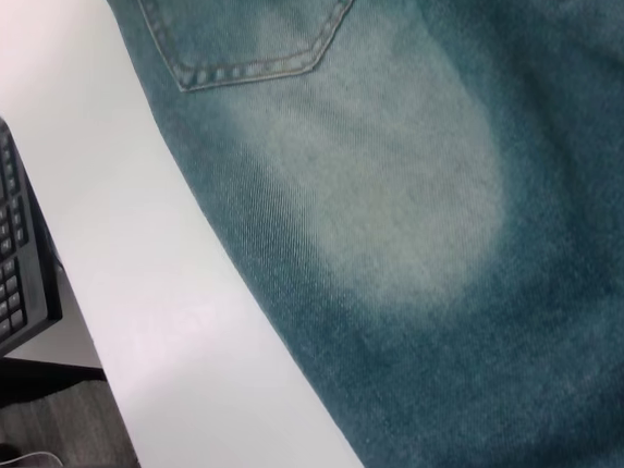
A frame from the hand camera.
Q1. Which is nearer to us in this shot, the keyboard at pixel (3, 251) or the surface at (462, 256)?
A1. The surface at (462, 256)

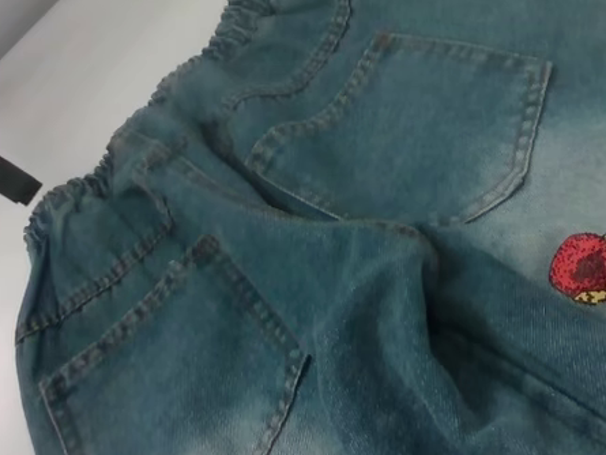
Q2. Which is nearer to us in this shot, the surface at (352, 444) or the surface at (255, 382)?
A2. The surface at (352, 444)

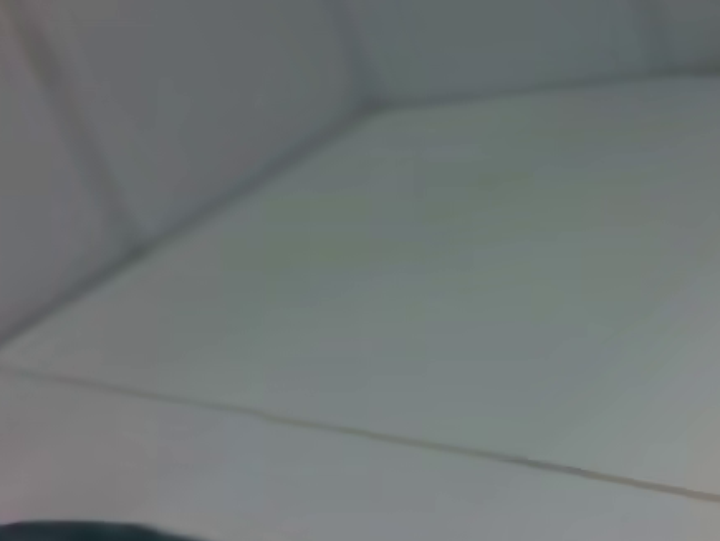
Q3. Which is nearer to us in this shot, the surface at (505, 209) or the surface at (267, 116)?
A3. The surface at (505, 209)

